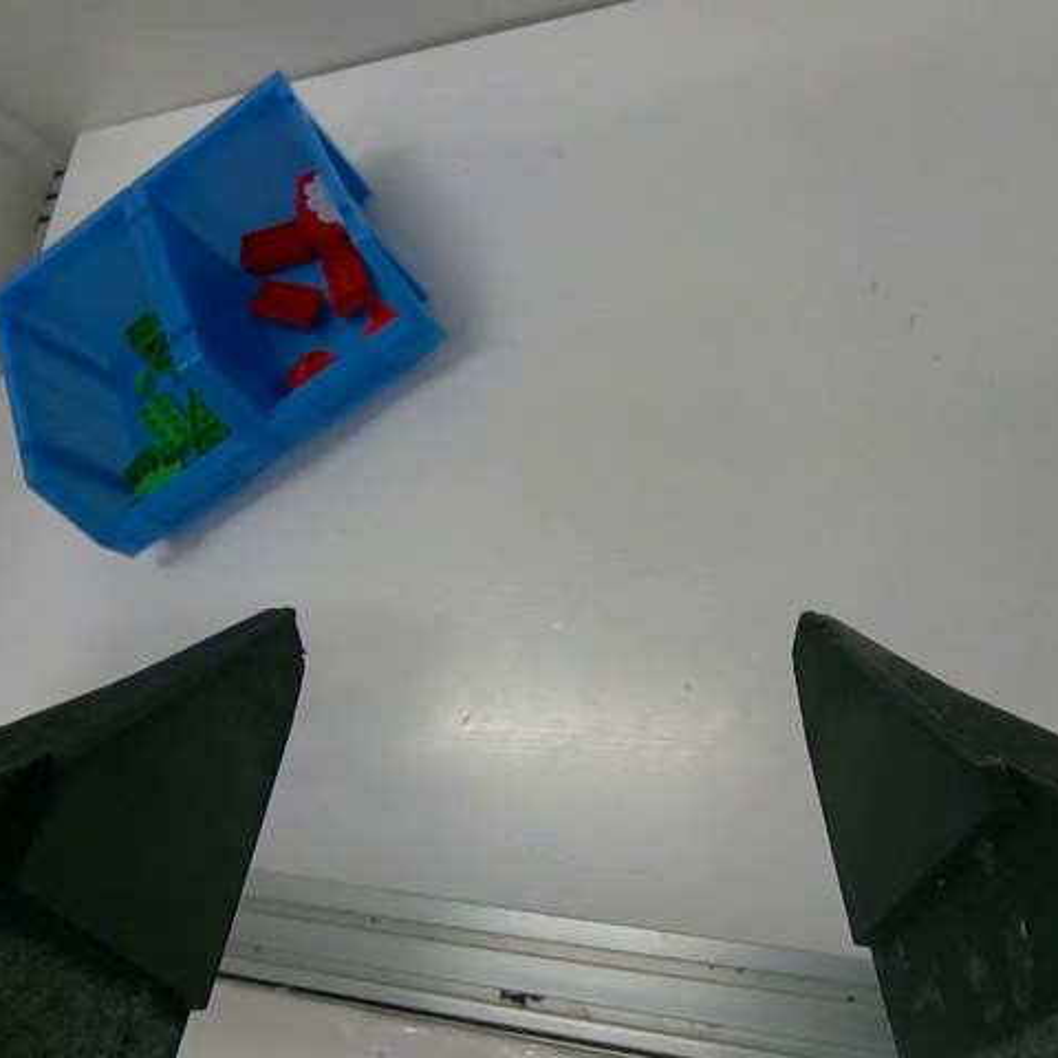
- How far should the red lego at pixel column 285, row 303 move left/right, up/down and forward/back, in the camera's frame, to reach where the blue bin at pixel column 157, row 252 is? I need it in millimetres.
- left: 75 millimeters, then up: 23 millimeters, then back: 62 millimeters
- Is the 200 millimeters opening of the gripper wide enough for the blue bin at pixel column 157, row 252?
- no
